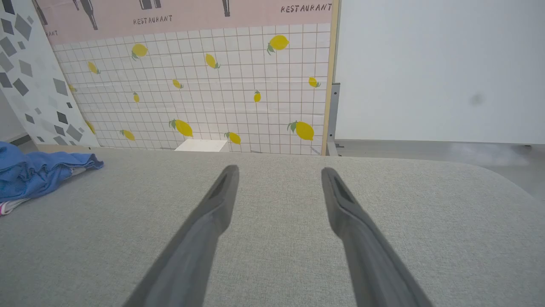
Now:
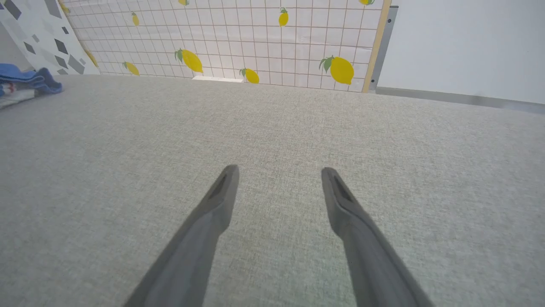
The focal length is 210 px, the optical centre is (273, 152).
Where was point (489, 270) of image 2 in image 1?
hidden
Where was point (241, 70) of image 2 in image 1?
[225, 134]
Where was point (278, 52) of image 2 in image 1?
[254, 120]
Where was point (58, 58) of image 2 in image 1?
[57, 127]
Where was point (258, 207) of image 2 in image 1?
[251, 226]
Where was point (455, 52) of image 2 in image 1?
[387, 111]
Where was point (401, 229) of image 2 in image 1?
[317, 229]
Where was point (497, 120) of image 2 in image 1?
[381, 170]
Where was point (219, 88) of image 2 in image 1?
[219, 160]
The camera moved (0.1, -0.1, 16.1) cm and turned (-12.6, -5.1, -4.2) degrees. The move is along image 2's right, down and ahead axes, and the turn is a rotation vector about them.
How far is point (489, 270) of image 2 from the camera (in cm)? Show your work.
Same point in image 1: hidden, so can't triangulate
Estimated depth ≈ 10.4 cm
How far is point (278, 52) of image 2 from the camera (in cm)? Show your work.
Same point in image 1: (254, 120)
Lens distortion: small
With the camera's turn undone = (254, 120) rotated by (12.6, 5.1, 4.2) degrees = (277, 70)
Disparity in y = 70 - 52 = 18 px
Pixels from centre = 70 - 152 = -82 px
Depth = (focal length × move down - pixels from centre × move ahead) / disparity = (210 × (-0.1) - (-82) × 16.1) / 18 = (-21 - (-1320.2)) / 18 = 1299.2 / 18 = 72.2 cm
